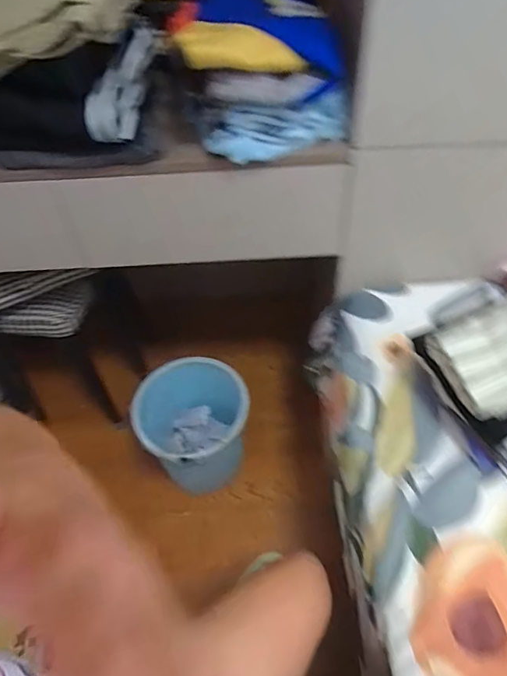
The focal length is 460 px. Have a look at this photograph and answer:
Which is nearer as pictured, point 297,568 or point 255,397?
point 297,568

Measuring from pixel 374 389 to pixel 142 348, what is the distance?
0.897 meters

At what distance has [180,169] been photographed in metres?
0.679

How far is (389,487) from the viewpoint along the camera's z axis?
2.061ft

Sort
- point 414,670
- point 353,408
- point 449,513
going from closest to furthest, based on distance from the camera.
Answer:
1. point 414,670
2. point 449,513
3. point 353,408

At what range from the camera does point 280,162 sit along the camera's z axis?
2.191ft

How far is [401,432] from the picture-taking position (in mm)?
661

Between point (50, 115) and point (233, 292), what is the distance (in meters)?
0.791

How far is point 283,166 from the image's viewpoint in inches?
26.67

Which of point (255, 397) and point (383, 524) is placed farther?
point (255, 397)

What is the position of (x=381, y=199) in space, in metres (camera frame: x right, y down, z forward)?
(0.212, -0.230, 0.746)

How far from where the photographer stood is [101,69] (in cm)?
63.0

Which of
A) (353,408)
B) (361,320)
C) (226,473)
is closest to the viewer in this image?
(353,408)

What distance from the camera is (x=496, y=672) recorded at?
0.490 m

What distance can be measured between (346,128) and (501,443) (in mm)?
470

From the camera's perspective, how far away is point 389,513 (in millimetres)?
614

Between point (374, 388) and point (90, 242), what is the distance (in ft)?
1.733

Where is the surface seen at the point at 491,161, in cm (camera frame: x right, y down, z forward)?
(36.5, -27.2, 68.1)

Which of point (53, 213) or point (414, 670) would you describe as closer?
point (414, 670)

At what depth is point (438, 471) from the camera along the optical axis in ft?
2.013

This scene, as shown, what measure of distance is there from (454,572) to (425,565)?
0.105ft

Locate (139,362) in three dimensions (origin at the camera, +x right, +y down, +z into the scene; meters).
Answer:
(-0.352, 0.074, 1.448)

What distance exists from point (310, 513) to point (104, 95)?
0.932 m
